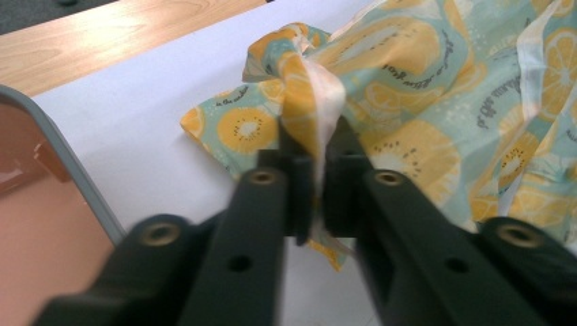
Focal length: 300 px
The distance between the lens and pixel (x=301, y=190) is 8.9 centimetres.
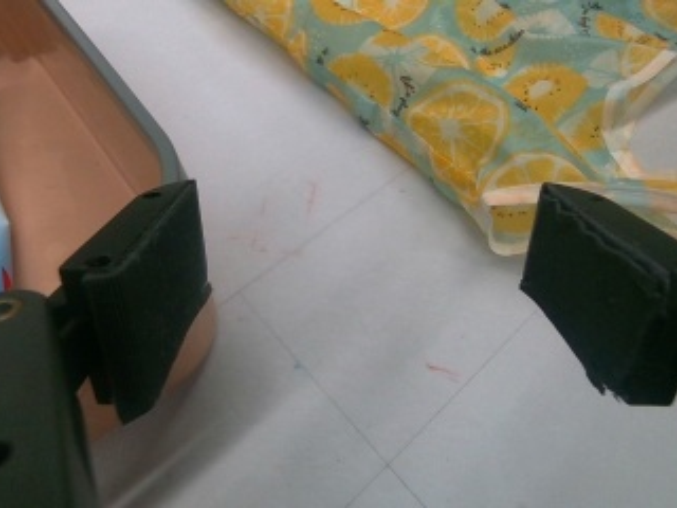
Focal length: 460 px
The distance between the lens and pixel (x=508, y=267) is 20.8 centimetres.
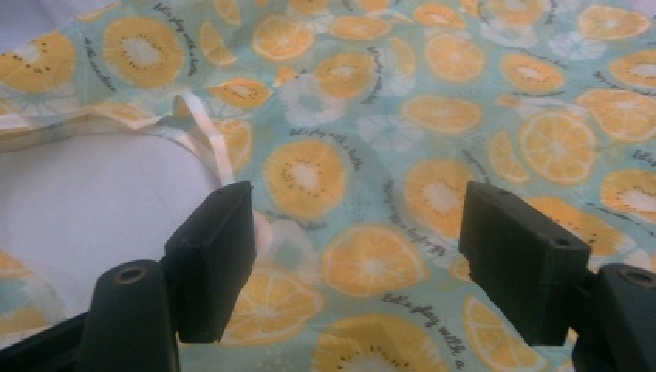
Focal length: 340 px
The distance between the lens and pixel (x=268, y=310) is 16.3 centimetres.
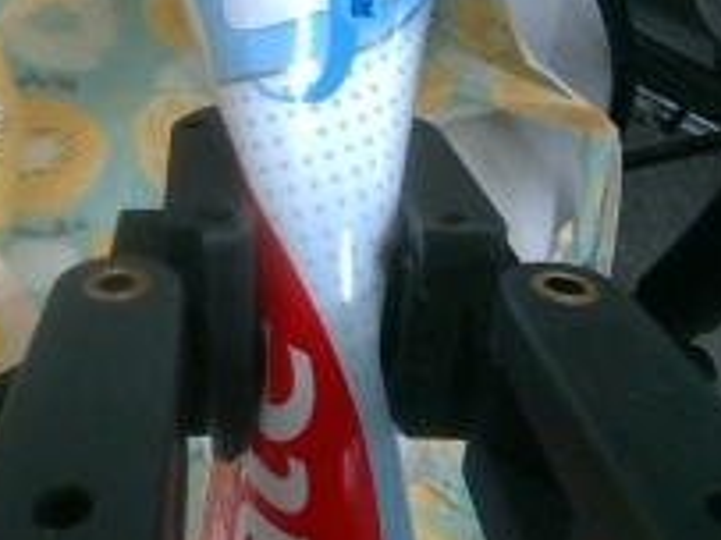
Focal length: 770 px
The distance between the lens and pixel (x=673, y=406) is 6.8 centimetres.
